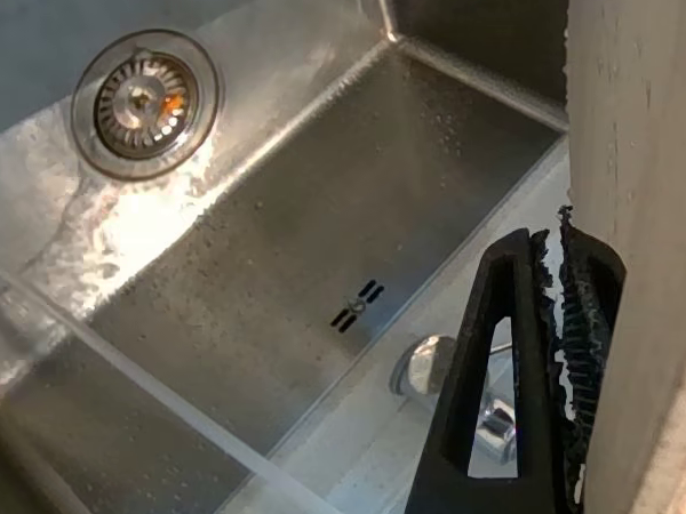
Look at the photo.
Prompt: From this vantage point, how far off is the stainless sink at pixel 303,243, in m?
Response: Approx. 0.623 metres.

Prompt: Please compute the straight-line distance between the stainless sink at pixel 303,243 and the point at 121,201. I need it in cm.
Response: Approx. 13.9 centimetres.

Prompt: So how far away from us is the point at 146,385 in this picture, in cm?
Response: Approx. 58.3 centimetres.

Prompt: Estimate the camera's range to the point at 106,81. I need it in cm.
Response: Approx. 55.0 centimetres.

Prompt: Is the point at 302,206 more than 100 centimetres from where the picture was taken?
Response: No.

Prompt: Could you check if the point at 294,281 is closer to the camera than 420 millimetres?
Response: No.

